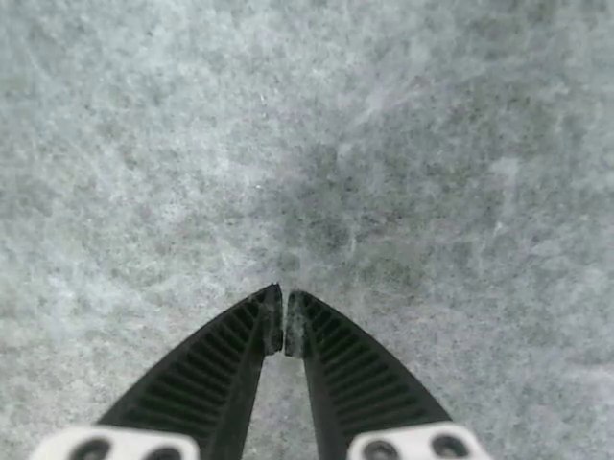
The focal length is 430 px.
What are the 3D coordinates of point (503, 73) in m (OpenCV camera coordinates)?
(0.052, -0.039, 0.113)

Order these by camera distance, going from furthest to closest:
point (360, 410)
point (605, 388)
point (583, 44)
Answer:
point (605, 388)
point (583, 44)
point (360, 410)

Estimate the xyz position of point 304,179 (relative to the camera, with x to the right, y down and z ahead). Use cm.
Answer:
(0.1, -1.3, 12.1)

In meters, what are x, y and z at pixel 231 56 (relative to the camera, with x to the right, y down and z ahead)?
(-0.018, -0.044, 0.115)

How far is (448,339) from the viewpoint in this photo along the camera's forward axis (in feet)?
0.431

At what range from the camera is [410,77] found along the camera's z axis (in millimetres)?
114

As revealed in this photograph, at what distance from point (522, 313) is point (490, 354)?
1.5 cm

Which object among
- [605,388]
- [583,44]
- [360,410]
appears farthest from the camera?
[605,388]

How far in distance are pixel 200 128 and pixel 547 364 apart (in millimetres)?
124

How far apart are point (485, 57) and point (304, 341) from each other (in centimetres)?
8.6

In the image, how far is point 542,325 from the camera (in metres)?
0.129

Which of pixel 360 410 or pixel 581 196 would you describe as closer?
pixel 360 410

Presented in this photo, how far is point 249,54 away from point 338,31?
24mm

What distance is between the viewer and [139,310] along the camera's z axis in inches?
5.17

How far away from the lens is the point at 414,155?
0.118 metres

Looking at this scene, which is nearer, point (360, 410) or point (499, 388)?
point (360, 410)

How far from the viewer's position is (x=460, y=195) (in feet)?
0.395

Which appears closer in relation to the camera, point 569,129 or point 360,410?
point 360,410

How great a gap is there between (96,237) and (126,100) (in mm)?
40

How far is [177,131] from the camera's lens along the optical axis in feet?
0.392

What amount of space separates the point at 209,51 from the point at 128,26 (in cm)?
2.2

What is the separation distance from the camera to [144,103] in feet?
0.387

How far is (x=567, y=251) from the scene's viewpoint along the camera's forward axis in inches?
4.88
